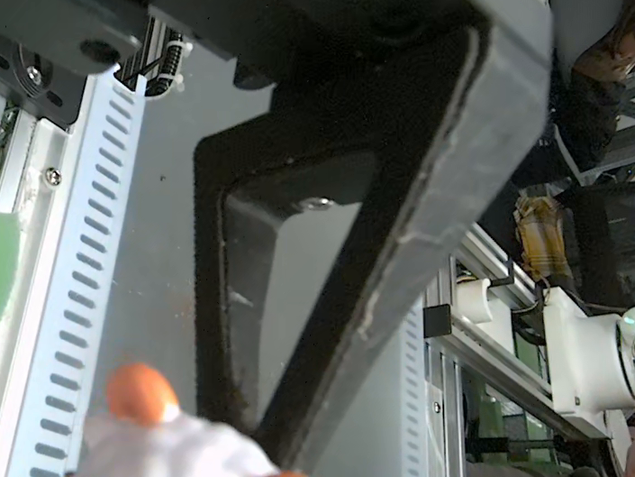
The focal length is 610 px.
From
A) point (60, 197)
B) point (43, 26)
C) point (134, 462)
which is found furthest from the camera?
point (60, 197)

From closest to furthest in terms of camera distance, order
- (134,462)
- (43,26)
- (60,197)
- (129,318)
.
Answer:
(134,462) < (43,26) < (60,197) < (129,318)

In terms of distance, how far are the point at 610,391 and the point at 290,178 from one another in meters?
0.85

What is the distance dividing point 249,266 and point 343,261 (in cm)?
3.1

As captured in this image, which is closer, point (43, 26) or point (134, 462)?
point (134, 462)

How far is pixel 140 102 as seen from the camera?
0.39 m

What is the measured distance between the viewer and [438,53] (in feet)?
0.33

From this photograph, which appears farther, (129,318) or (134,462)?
(129,318)

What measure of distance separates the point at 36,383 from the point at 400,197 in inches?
9.61

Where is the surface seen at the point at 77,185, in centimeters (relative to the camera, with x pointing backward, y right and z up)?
(-32.5, -13.5, 2.9)

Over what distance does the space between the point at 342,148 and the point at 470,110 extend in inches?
0.79

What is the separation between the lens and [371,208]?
0.322 feet

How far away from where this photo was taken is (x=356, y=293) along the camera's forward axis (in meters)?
0.09

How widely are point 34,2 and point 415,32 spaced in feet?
0.20

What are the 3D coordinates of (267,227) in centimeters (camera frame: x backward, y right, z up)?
(-13.2, -1.2, 0.2)

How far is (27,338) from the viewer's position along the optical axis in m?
0.28

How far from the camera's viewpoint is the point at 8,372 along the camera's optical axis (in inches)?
10.39

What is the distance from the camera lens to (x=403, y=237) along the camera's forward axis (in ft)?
0.31

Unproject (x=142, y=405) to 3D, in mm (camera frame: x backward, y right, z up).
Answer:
(-68, -20, -18)

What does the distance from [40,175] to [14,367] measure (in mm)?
99

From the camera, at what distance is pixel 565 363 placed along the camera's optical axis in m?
0.87

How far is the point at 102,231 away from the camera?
334 mm
